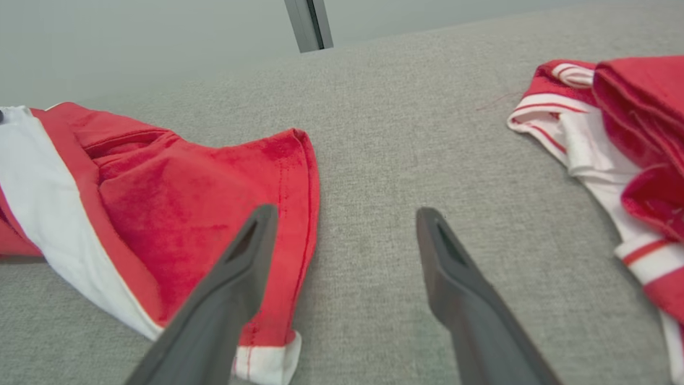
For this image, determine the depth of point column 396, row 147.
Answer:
Approx. 20.7 cm.
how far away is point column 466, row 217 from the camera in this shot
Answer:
Approx. 16.2 cm.
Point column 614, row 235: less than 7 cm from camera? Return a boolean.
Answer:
False
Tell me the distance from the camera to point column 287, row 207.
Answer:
Approx. 17.9 cm.
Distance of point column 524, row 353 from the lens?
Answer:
Approx. 6.2 cm.
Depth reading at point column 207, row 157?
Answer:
Approx. 20.7 cm.
